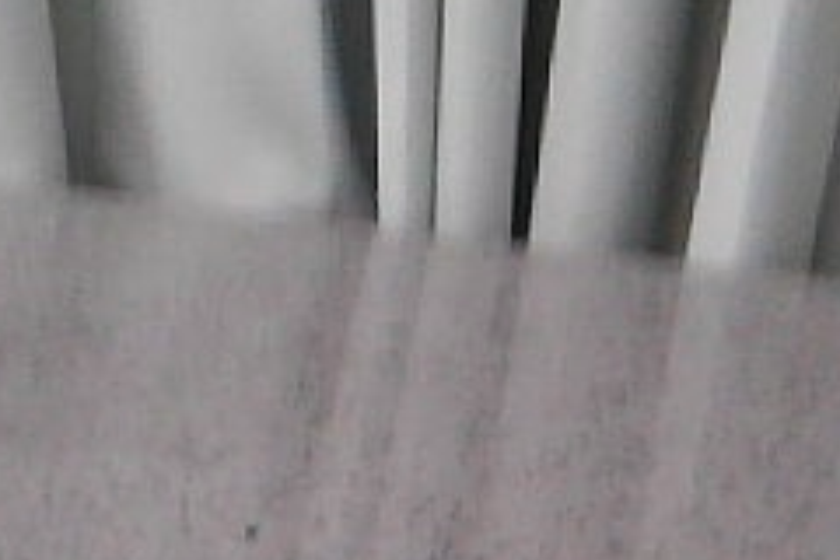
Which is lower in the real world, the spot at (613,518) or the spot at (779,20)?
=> spot at (613,518)
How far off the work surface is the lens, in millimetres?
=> 165
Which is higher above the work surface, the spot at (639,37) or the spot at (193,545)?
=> spot at (639,37)
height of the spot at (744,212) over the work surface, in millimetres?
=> 18
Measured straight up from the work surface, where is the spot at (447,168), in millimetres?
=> 20
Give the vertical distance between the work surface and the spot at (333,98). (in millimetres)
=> 37
